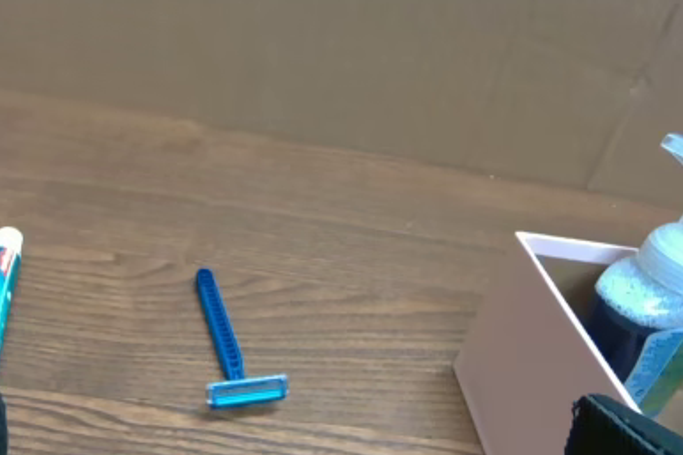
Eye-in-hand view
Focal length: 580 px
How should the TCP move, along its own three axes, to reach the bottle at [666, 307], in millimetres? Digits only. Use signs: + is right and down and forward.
184, 93, 161
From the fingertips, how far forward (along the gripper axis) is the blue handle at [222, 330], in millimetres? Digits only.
206
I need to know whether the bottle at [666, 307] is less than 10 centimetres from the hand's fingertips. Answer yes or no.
No
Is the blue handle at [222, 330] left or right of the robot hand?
left
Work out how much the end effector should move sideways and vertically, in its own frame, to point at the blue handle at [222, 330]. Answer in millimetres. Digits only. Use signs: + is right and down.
-42, 142
